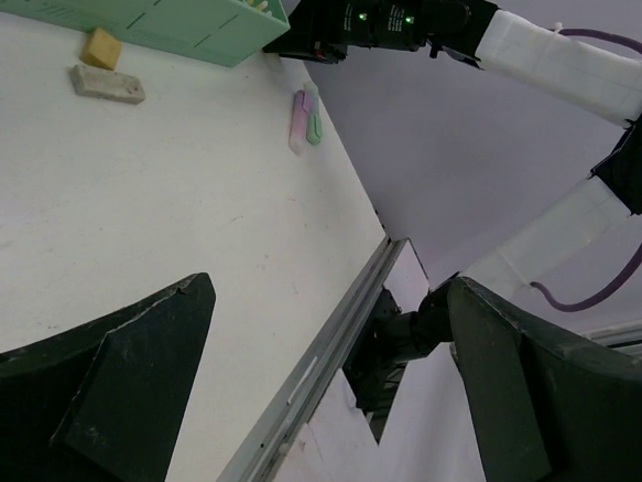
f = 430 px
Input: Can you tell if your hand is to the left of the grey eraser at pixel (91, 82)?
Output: Nope.
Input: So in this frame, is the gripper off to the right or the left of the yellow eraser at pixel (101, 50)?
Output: Right.
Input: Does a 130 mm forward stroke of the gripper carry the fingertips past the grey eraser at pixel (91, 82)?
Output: Nope.
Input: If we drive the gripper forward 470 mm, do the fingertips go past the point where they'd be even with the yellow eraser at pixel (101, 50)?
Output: Yep.
